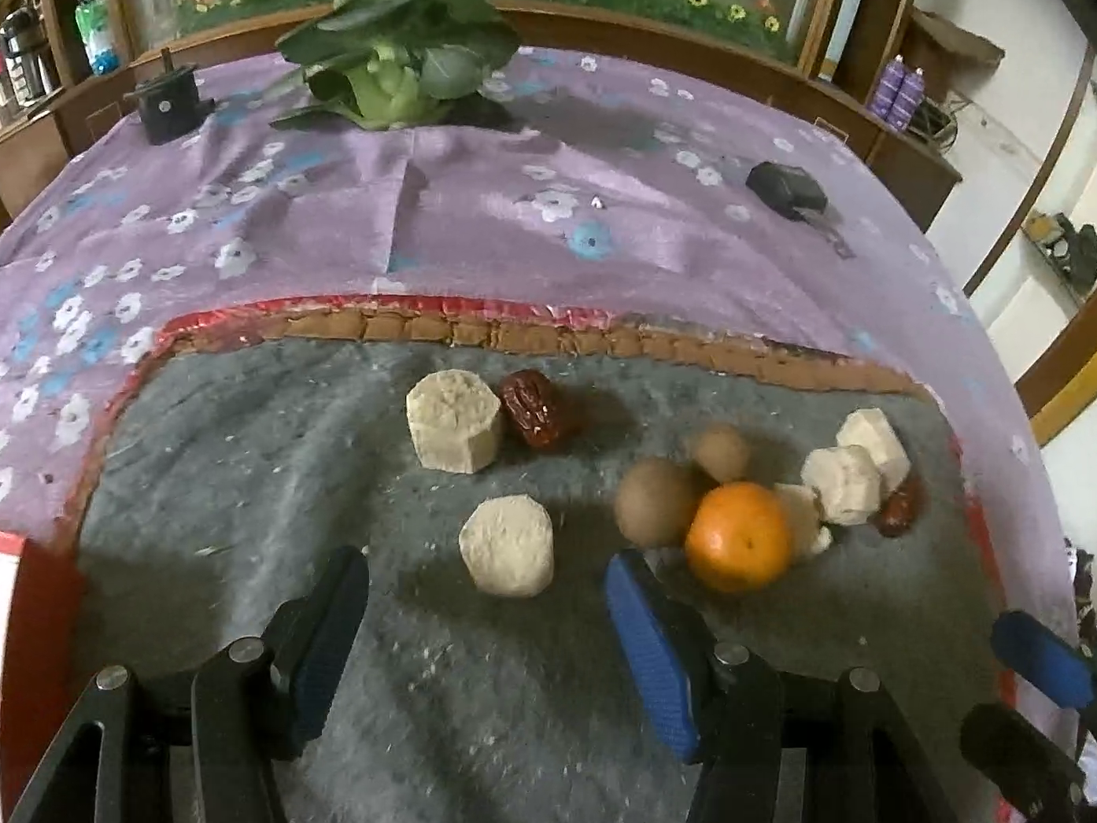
Towing the leafy vegetable at <398, 61> and the pale chunk at <507, 545> away from the lens together, is the pale chunk at <507, 545> the trailing one?
a. no
b. yes
b. yes
Compared with the brown round fruit at <651, 500>, which side edge of the frame is the leafy vegetable at <398, 61> closer to, right or left?
a. left
b. right
a. left
Is the claim 'the leafy vegetable at <398, 61> is nearer the camera than the pale chunk at <507, 545>' false?
a. yes
b. no
a. yes
Supposing the image were spun a quarter turn four times, would the leafy vegetable at <398, 61> lie to the right or left of the brown round fruit at <651, 500>?
a. left
b. right
a. left
Reading this photo left to right like a line of text, which comes first, the orange at <737, 535> or the date at <531, 409>?
a. the orange
b. the date
b. the date
Placing cropped thumbnails of the bigger pale block at <452, 430> and the orange at <737, 535> side by side in their original left-to-right order, which would be at the left end, the bigger pale block at <452, 430> or the orange at <737, 535>?
a. the bigger pale block
b. the orange
a. the bigger pale block
